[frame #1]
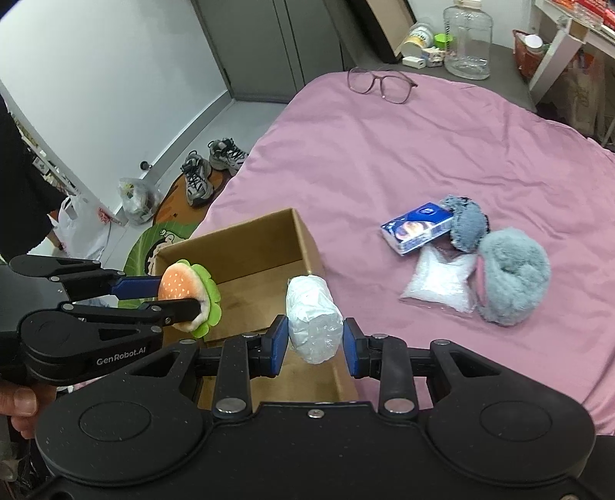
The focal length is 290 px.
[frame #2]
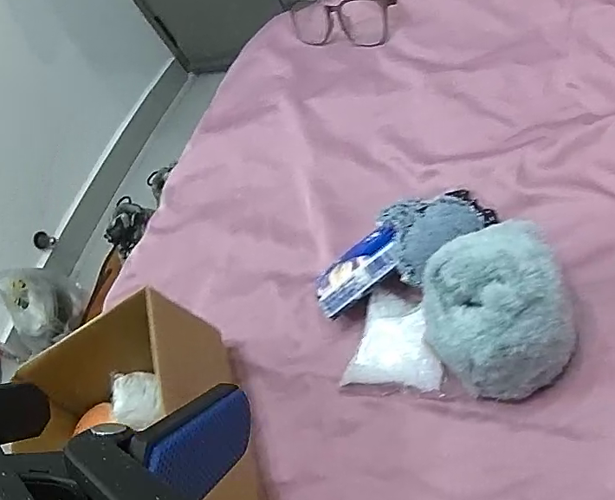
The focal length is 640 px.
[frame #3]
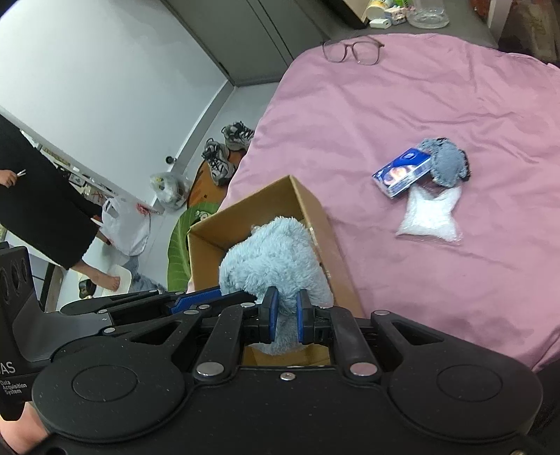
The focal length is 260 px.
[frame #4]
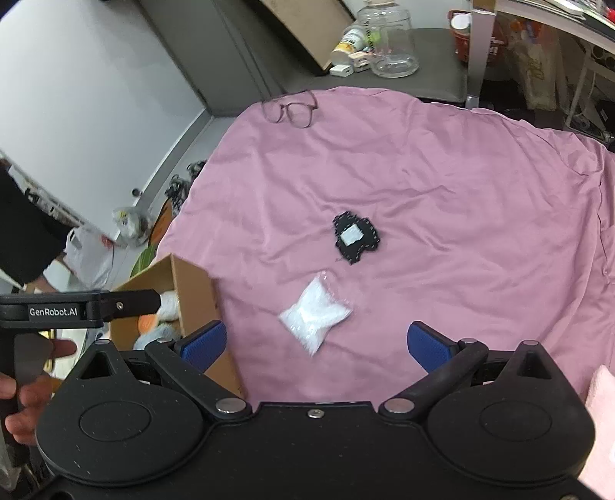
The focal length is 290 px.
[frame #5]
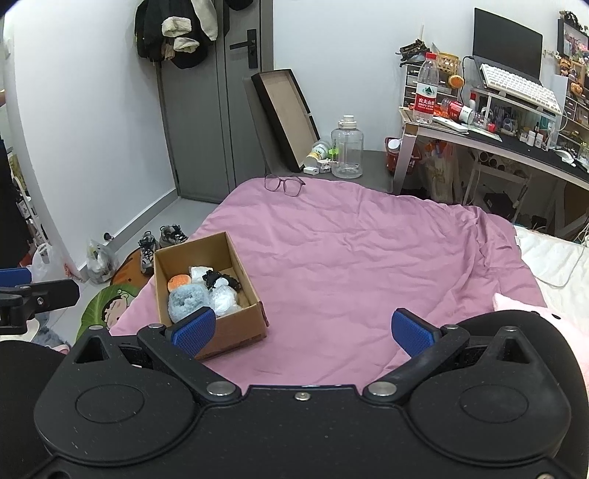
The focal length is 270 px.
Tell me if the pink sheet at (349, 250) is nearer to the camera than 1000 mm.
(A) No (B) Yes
(B) Yes
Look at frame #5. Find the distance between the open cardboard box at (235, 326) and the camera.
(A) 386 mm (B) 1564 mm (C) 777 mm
(A) 386 mm
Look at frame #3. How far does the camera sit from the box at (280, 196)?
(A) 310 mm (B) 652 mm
(A) 310 mm
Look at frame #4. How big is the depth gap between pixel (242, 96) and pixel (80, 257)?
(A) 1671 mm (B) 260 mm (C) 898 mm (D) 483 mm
(B) 260 mm
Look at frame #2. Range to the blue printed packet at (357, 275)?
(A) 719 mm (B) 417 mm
(B) 417 mm
